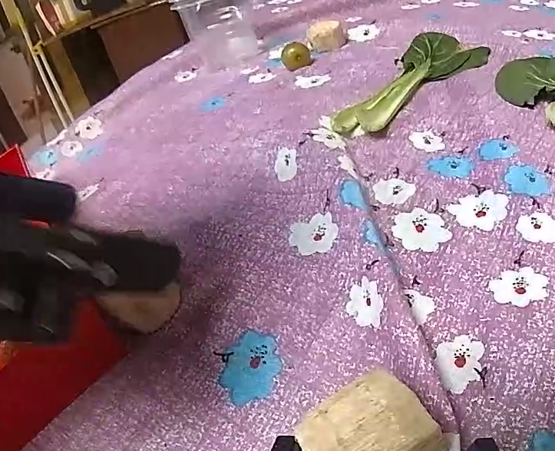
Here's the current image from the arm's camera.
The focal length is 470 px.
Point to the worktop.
<543, 320>

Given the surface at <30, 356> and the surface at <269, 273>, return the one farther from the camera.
surface at <269, 273>

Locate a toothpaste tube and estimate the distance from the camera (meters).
Toothpaste tube not found.

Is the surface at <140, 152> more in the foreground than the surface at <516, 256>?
No.

